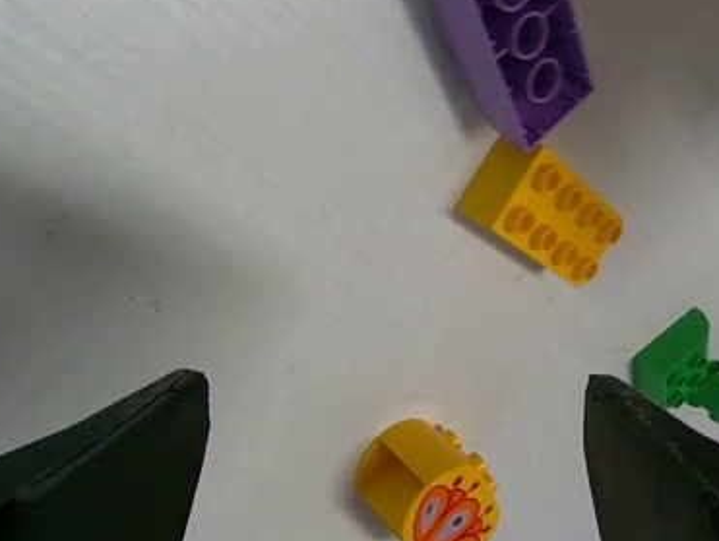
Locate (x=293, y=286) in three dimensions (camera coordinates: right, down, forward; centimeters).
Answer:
(-1.9, 0.5, 23.2)

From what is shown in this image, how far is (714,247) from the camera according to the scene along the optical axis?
1.209 feet

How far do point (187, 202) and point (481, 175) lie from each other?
0.327ft

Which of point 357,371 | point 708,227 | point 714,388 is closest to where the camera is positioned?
point 357,371

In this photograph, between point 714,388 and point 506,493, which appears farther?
point 714,388

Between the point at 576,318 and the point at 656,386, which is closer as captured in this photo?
the point at 576,318

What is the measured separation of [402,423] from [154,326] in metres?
0.114

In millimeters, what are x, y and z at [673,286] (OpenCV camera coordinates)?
(154, 7, 362)

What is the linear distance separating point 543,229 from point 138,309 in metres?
0.131

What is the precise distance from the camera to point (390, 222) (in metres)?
0.242

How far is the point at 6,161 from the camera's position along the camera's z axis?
0.567 feet

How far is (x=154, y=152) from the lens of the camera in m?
0.190

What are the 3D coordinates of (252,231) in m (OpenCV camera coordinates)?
(-0.029, -0.011, 0.216)

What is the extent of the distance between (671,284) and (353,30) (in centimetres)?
23.0

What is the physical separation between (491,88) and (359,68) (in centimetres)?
3.8

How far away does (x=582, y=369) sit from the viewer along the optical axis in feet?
1.145

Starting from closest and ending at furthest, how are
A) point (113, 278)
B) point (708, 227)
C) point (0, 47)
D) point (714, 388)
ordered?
point (0, 47) → point (113, 278) → point (708, 227) → point (714, 388)

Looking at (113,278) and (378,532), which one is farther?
(378,532)

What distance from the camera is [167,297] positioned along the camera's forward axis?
0.210m

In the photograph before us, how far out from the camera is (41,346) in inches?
7.72

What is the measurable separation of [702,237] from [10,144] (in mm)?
305

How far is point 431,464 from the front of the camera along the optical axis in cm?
27.2

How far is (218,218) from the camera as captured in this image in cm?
20.8
